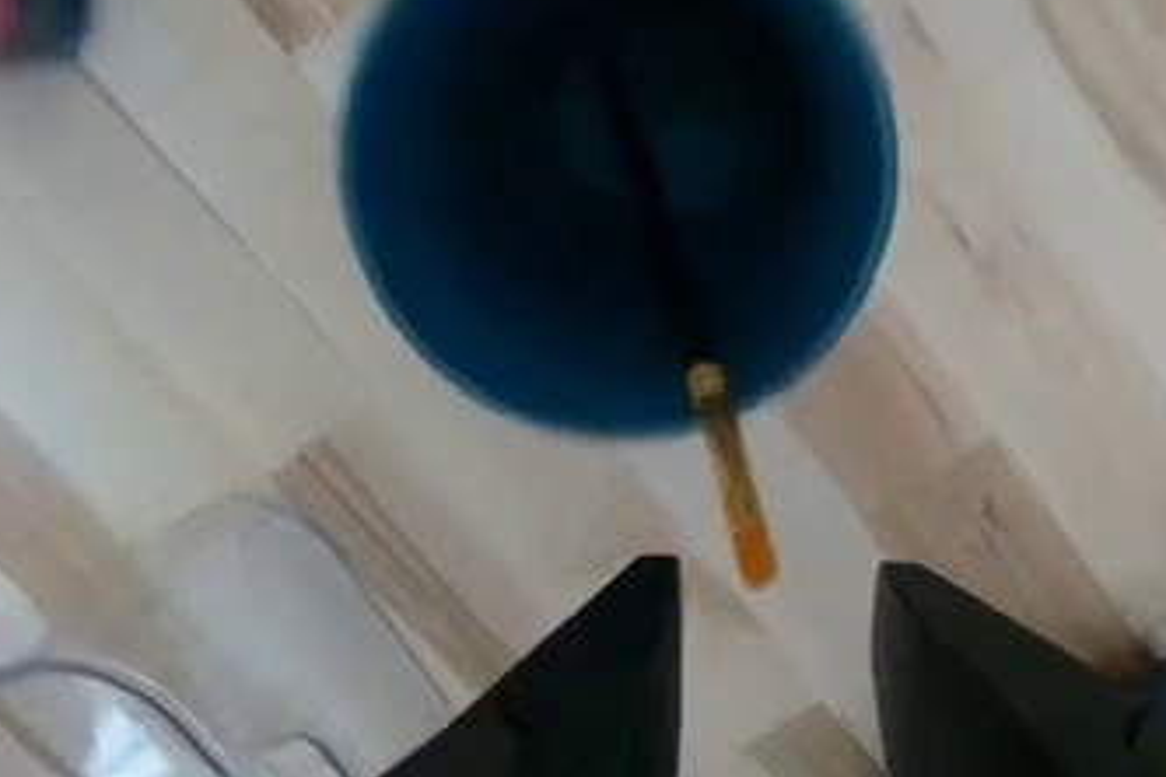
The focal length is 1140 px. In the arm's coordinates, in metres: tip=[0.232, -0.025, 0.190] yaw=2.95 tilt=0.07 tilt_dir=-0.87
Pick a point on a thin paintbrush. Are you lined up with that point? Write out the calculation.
Thin paintbrush: pixel (702, 376)
Spot straight below the gripper: (762, 367)
Offset right in the image: about -0.010 m
Offset up in the image: about -0.001 m
Image right, in the arm's axes = (cos(yaw), sin(yaw)) = (cos(2.95), sin(2.95)) = (-0.982, 0.190)
Image up, in the arm's axes = (-sin(yaw), cos(yaw)) = (-0.190, -0.982)
Move = offset right * image right + offset up * image up = -0.010 * (-0.982, 0.190) + (-0.001) * (-0.190, -0.982) = (0.010, -0.001) m
New position = tip + move = (0.232, -0.025) + (0.010, -0.001) = (0.242, -0.026) m
Length of the move = sqrt(0.010^2 + (-0.001)^2) = 0.010 m
Lined up (within 0.02 m)? 0.010 < 0.02, so yes
